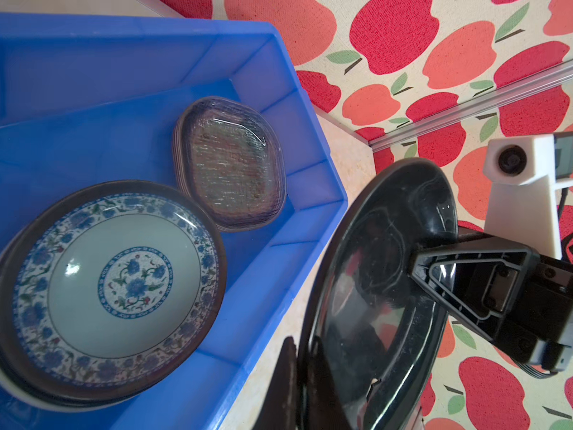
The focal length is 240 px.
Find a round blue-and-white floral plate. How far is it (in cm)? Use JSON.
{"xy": [111, 276], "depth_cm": 18.7}
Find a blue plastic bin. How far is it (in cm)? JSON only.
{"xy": [80, 88], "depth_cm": 18.1}
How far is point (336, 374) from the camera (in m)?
0.118
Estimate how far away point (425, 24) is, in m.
0.419
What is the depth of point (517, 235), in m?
0.184
